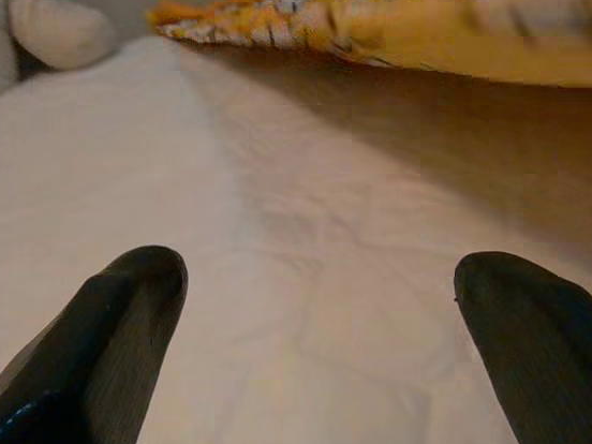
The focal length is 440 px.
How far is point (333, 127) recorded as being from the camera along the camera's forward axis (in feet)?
1.885

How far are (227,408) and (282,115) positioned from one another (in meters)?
0.442

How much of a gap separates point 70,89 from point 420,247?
81.7 centimetres

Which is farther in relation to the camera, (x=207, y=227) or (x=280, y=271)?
(x=207, y=227)

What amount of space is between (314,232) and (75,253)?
24.8 cm

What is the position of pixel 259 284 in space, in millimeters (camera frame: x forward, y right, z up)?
(368, -31, -53)

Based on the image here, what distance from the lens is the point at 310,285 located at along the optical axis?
14.12 inches

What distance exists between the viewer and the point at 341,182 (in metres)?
0.470

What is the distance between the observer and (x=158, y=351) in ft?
0.288

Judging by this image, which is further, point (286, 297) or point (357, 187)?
point (357, 187)

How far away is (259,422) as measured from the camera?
0.897 ft

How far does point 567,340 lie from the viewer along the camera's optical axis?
0.067m

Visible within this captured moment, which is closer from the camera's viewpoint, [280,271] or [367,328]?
[367,328]

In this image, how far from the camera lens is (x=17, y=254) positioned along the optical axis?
462 millimetres

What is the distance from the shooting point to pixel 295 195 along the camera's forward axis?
0.465m

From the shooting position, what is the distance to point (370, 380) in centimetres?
28.6

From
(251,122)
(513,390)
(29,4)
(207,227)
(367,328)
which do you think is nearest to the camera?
(513,390)

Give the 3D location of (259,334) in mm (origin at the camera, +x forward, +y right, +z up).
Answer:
(327, -28, -84)

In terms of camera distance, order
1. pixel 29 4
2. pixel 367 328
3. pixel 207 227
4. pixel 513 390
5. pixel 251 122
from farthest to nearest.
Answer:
pixel 29 4, pixel 251 122, pixel 207 227, pixel 367 328, pixel 513 390

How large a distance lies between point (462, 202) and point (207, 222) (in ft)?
0.822

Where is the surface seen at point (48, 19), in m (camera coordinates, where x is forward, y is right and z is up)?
(0.932, -0.532, 0.435)

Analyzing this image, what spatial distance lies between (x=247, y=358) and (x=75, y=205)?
335 millimetres

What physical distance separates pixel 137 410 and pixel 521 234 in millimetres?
365
